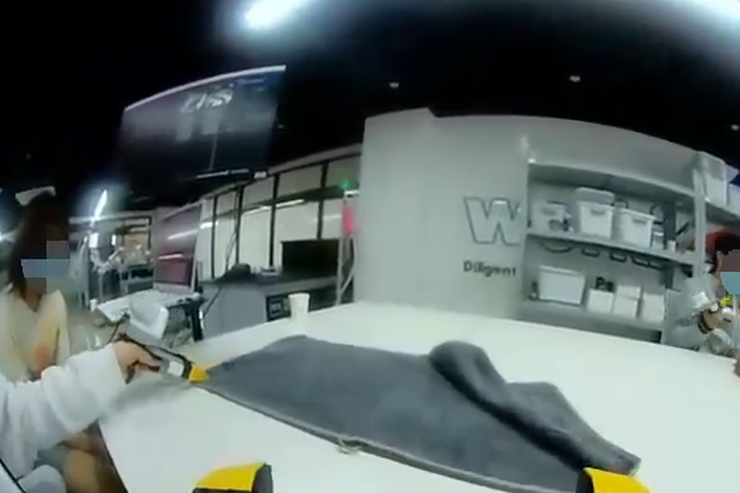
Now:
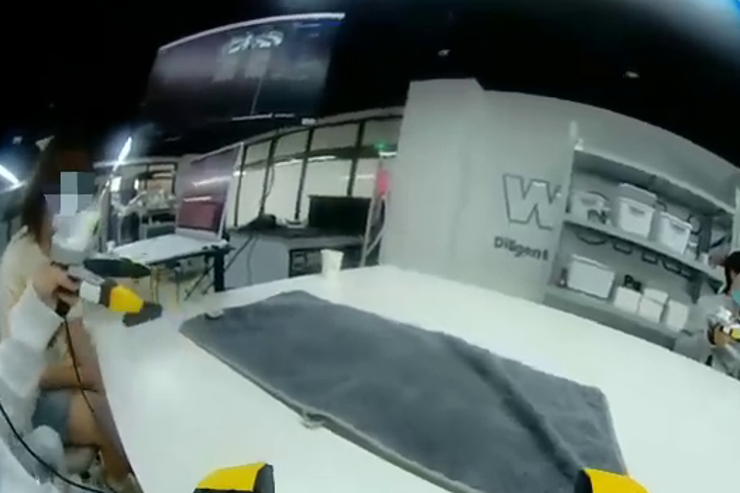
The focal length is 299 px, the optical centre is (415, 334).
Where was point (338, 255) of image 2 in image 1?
[305, 298]
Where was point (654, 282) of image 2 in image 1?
[626, 279]
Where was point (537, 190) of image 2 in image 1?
[499, 209]
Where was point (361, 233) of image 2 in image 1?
[333, 273]
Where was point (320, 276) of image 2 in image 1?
[290, 319]
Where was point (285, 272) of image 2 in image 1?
[263, 318]
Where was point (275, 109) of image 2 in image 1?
[231, 164]
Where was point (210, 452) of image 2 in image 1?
[189, 472]
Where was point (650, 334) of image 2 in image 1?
[631, 331]
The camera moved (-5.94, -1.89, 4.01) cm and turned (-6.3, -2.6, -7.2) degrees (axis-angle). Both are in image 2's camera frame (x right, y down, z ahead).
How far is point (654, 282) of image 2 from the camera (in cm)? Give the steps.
Same point in image 1: (626, 279)
Lens distortion: too large to triangulate
Depth ≈ 205.9 cm
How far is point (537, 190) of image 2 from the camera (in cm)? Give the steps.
Same point in image 1: (499, 209)
Lens distortion: too large to triangulate
Depth ≈ 235.9 cm
